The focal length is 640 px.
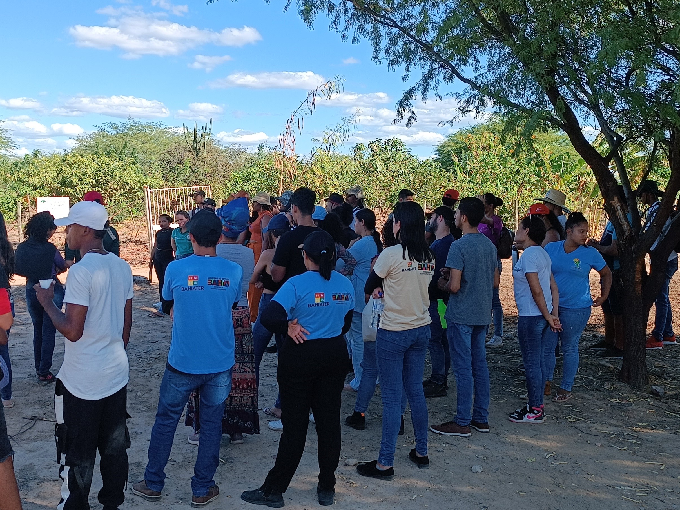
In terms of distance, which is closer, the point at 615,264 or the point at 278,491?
the point at 278,491

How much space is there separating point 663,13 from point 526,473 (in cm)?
380

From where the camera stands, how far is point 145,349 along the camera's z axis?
7791 millimetres

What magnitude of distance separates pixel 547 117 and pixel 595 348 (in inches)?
146

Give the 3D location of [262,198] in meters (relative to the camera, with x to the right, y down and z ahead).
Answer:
(-1.13, -0.82, 9.13)

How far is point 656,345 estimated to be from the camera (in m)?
8.33

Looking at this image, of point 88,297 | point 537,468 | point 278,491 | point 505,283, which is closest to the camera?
point 88,297

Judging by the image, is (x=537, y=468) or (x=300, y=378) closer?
(x=300, y=378)

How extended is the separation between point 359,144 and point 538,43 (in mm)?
14735

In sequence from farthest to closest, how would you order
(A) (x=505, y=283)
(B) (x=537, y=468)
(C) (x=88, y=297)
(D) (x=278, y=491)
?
(A) (x=505, y=283) > (B) (x=537, y=468) > (D) (x=278, y=491) > (C) (x=88, y=297)

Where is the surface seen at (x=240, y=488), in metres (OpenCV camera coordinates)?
(-0.68, 1.59, 4.34)

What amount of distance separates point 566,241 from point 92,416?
4.60m

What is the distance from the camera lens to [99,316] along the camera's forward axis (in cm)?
336

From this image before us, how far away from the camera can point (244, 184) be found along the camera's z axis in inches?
774

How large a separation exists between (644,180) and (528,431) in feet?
9.85

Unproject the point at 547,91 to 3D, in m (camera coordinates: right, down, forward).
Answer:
(1.91, -1.52, 6.03)

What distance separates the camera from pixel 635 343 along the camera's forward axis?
6.78m

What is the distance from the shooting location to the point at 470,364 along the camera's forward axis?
17.4 feet

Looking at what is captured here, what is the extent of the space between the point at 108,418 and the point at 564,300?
4.24 metres

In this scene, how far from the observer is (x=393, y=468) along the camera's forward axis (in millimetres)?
4696

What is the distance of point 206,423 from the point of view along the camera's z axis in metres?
3.97

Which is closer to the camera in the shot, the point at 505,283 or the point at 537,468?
the point at 537,468

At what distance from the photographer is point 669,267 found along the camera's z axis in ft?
27.2
